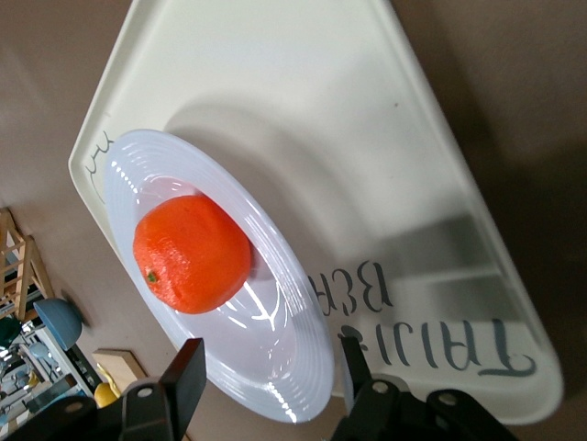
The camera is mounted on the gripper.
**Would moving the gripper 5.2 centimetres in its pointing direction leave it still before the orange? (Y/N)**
N

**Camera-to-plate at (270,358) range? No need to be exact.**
27 centimetres

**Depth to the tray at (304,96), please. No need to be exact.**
16 centimetres

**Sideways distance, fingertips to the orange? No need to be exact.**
5 centimetres to the left

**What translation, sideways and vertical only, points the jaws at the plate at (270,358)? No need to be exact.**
1 centimetre to the left / 5 centimetres down

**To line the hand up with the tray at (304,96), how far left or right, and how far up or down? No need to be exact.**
2 centimetres to the right / 12 centimetres up

